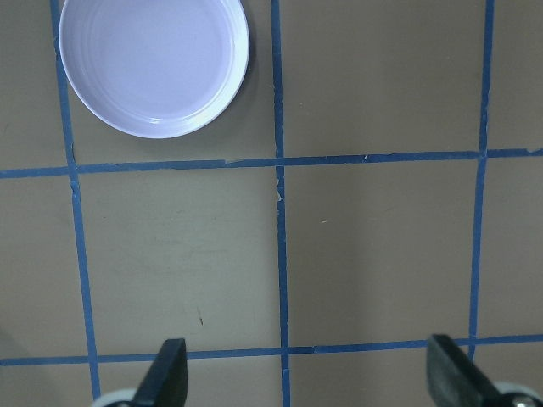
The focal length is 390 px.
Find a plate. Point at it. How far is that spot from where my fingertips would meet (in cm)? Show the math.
Where the fingertips would meet: pixel (304, 346), depth: about 16.0 cm
Plate: pixel (157, 67), depth: about 44.2 cm
Ahead = object depth - fingertip depth = 44.2 - 16.0 = 28.2 cm
Right of the fingertips: about -14.3 cm
Down from the fingertips: about -21.2 cm
Distance = sqrt(ahead^2 + right^2 + down^2) = sqrt(28.2^2 + (-14.3)^2 + (-21.2)^2) = 38.1 cm
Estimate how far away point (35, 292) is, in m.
0.484
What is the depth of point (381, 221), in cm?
48.0
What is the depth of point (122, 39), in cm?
43.6
